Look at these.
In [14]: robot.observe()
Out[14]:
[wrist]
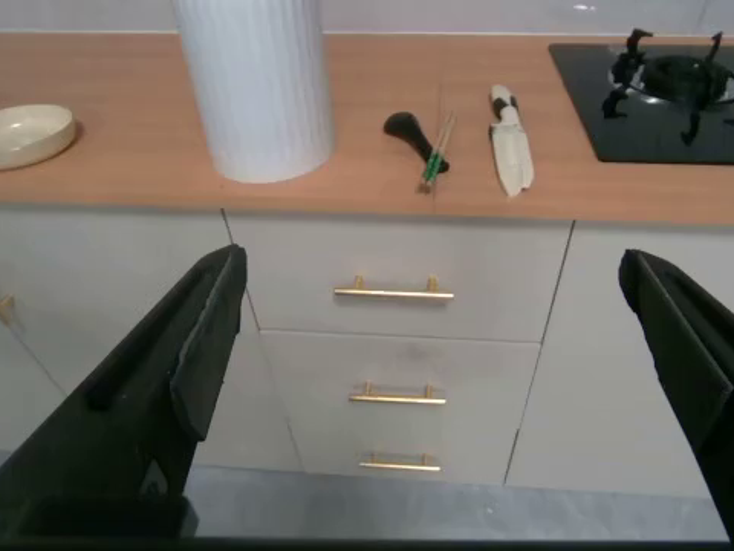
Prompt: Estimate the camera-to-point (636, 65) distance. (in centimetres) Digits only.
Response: 72.9

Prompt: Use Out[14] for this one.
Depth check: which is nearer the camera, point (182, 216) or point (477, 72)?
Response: point (182, 216)

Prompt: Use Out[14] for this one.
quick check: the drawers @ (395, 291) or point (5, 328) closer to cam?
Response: drawers @ (395, 291)

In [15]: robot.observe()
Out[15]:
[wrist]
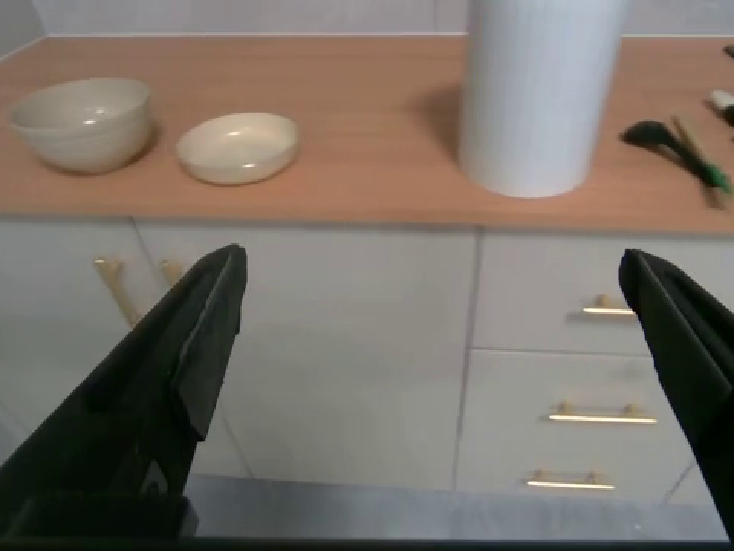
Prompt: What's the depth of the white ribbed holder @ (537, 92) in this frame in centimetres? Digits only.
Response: 42.1

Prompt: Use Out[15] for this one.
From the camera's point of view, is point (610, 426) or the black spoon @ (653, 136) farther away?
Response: point (610, 426)

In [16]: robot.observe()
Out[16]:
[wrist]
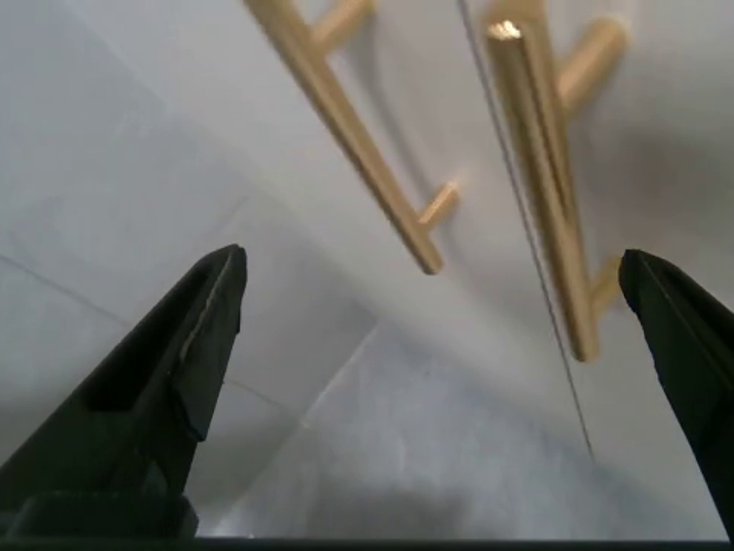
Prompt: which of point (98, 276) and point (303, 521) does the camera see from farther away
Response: point (303, 521)

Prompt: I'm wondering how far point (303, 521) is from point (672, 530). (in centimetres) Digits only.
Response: 54.9

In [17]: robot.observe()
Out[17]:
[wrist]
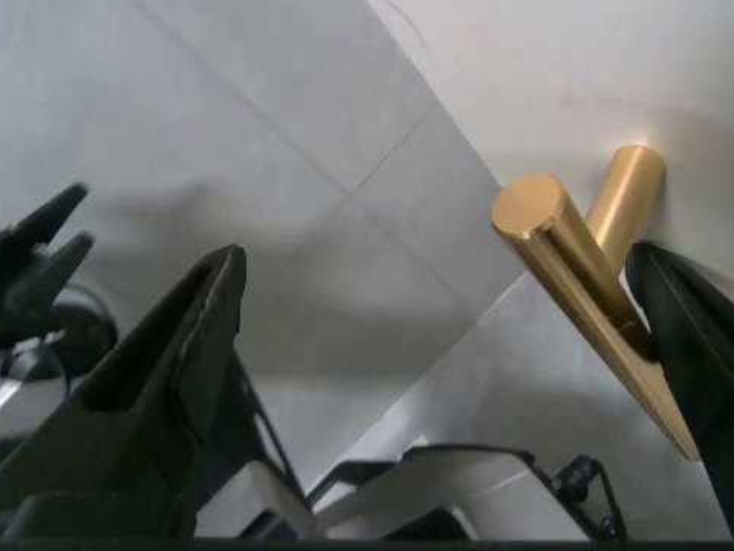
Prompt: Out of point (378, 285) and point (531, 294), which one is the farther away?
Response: point (531, 294)

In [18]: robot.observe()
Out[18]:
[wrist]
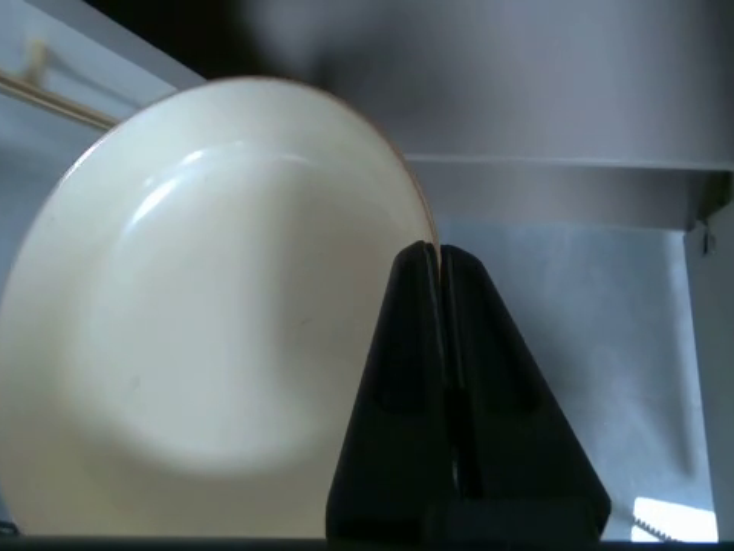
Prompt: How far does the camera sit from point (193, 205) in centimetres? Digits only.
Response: 19.1

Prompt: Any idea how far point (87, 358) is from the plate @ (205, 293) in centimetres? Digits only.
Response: 4.8

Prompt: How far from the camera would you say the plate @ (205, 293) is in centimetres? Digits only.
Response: 18.7

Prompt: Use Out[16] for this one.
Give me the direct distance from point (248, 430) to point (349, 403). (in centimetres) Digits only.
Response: 18.7

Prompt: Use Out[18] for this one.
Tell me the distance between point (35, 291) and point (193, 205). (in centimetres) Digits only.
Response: 6.0

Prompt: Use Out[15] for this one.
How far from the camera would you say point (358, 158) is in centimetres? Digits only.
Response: 56.8

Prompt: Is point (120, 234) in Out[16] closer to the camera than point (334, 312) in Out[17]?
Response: yep

